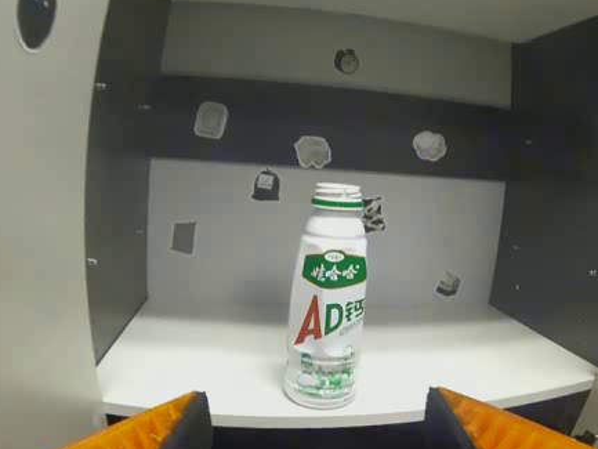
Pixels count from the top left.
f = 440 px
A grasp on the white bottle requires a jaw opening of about 5.3 cm.
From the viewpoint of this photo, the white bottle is 29.9 cm away.
